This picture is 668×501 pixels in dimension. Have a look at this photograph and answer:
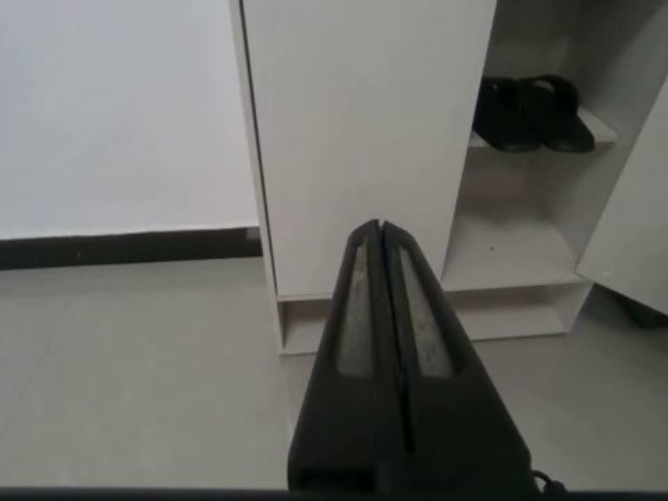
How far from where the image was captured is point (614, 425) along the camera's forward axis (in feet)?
2.045

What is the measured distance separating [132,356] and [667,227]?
0.754 meters

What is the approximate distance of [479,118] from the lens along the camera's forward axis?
1.863 ft

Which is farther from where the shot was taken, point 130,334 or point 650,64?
point 130,334

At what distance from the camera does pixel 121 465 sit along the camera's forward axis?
0.593 m

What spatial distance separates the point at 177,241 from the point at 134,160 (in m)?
0.162

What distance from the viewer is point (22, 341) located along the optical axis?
73.4cm

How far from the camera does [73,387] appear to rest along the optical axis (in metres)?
0.675

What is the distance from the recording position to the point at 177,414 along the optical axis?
64.0 cm

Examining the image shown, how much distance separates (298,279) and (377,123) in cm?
22.3

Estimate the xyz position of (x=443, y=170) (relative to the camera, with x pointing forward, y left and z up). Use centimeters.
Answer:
(50.2, -12.1, 8.8)

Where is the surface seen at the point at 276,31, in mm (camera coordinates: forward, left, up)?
(386, 48, 184)

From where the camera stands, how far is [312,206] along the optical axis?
508 millimetres

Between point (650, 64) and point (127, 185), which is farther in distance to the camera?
point (127, 185)

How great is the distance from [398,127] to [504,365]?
427mm

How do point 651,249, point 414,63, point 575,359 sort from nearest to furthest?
point 414,63 → point 651,249 → point 575,359

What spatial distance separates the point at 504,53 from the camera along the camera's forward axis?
0.671 m

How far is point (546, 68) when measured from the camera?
0.689m

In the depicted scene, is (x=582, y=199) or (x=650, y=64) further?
(x=582, y=199)

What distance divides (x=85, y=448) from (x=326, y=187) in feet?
1.566

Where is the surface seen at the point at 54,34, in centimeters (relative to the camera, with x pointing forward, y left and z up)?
(60.5, 36.4, 28.3)

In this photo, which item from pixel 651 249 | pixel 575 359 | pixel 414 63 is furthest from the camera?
pixel 575 359

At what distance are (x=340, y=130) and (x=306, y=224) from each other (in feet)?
0.395
